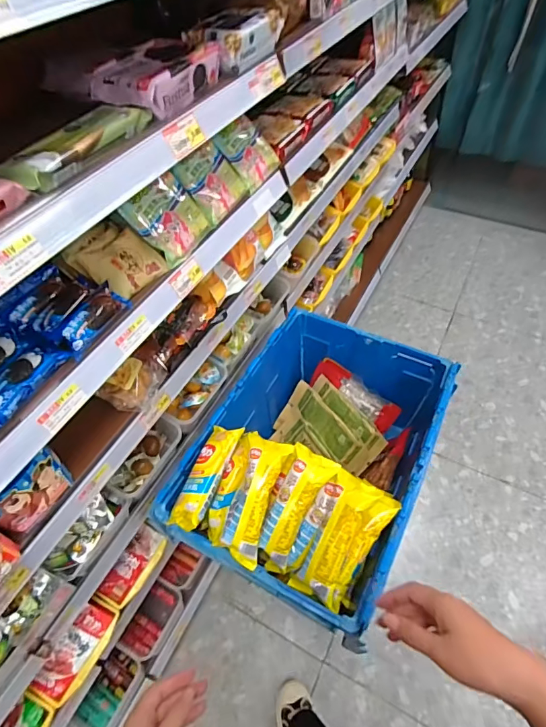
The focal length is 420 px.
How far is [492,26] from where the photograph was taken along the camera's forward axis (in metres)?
1.891

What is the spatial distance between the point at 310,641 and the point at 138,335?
1.113m

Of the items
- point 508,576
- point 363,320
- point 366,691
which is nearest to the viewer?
point 366,691

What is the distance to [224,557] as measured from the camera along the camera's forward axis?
723mm

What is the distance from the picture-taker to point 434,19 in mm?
1564

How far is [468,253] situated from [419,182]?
53.2 centimetres

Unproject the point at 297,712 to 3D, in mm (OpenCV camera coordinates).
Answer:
(65, 918, 1099)

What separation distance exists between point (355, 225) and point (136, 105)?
119.4cm

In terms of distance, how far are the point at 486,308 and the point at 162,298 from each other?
190.5 cm

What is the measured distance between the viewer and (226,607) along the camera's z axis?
129.4cm

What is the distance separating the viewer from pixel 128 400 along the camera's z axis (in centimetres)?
68.6

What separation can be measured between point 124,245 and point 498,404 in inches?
64.56

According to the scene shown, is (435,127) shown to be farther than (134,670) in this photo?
Yes

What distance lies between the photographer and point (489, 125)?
223.4cm

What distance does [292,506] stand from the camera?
69.8 centimetres

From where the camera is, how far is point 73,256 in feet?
2.044

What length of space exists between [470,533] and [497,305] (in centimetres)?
119.2

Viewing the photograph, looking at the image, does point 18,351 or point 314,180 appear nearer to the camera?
point 18,351

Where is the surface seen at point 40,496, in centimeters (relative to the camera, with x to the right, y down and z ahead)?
(-31.3, 18.0, 56.4)

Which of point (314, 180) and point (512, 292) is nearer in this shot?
point (314, 180)

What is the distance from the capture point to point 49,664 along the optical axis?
78.0cm

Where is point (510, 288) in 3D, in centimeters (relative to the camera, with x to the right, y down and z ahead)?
(123.1, -38.8, 216.7)

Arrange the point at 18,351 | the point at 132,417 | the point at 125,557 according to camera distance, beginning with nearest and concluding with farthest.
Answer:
the point at 18,351
the point at 132,417
the point at 125,557
